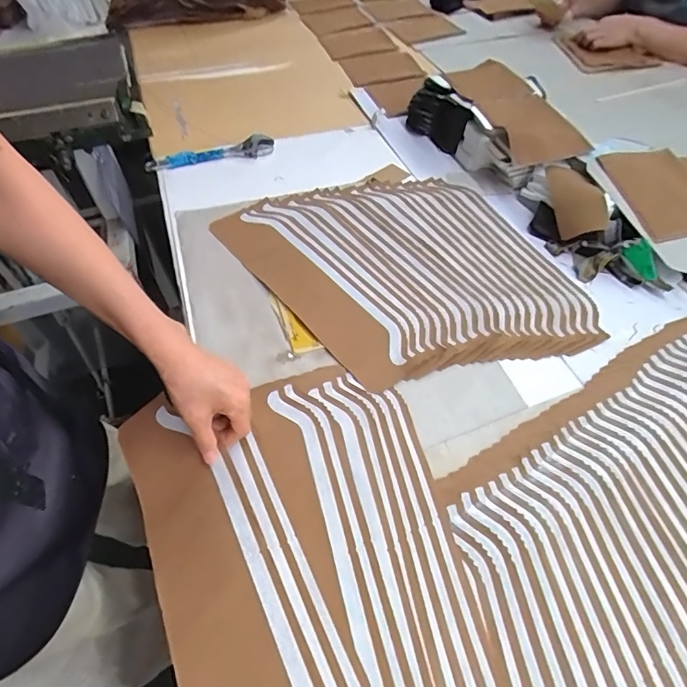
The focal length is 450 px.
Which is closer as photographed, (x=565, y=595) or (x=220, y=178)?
(x=565, y=595)

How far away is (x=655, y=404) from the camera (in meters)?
0.549

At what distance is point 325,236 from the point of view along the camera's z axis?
719 mm

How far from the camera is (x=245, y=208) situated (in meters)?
0.760

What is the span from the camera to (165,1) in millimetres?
1358

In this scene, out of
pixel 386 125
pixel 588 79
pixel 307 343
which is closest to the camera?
pixel 307 343

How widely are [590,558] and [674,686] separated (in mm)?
107

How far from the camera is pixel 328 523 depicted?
44.2cm

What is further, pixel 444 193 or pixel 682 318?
pixel 444 193

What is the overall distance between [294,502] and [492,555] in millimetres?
198

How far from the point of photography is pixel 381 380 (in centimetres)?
54.9

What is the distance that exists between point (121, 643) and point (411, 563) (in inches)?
26.57

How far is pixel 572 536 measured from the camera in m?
0.450

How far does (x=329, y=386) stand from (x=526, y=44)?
4.480 feet

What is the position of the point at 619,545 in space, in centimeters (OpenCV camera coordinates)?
(27.6, 20.2, 44.9)

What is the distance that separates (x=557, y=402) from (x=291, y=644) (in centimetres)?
39.1

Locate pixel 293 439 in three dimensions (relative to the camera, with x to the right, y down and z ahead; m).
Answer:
(-0.056, 0.106, 0.498)

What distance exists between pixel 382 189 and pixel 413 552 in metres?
0.604

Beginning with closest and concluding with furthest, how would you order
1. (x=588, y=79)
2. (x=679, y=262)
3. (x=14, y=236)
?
(x=14, y=236)
(x=679, y=262)
(x=588, y=79)

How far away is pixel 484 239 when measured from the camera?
2.436ft

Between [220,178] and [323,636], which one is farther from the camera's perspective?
[220,178]

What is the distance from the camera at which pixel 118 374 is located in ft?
4.294

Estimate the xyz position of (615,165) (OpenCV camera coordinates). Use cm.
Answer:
(46.9, -30.7, 77.6)
